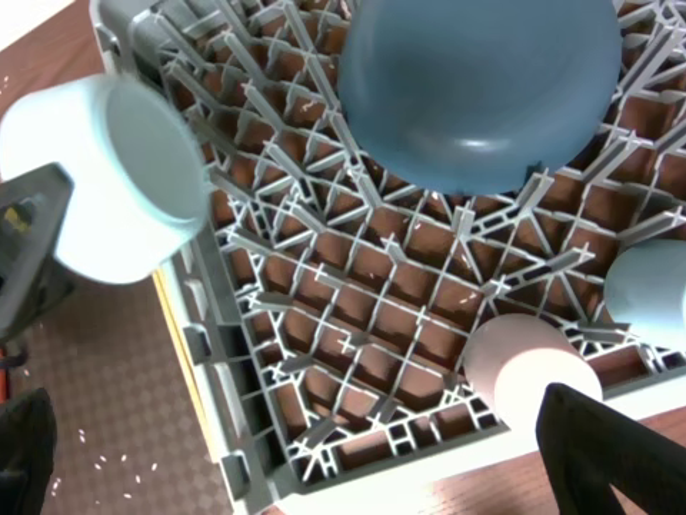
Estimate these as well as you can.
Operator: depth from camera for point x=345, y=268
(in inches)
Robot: about 16 in
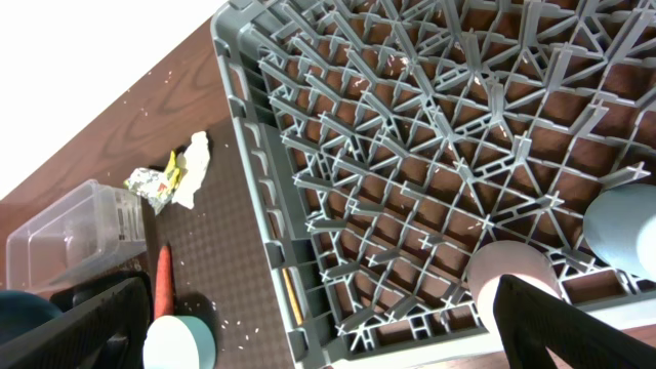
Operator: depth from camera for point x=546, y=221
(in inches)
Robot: about 13 in
